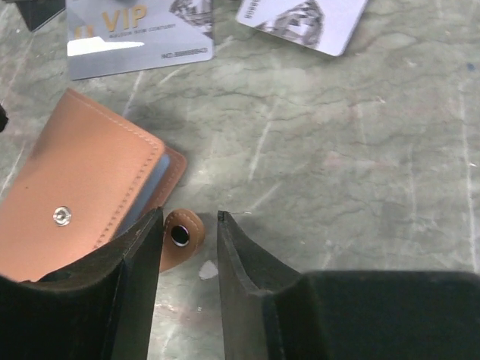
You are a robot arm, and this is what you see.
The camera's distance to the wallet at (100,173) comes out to 14.7 cm.
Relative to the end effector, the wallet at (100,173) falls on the left.
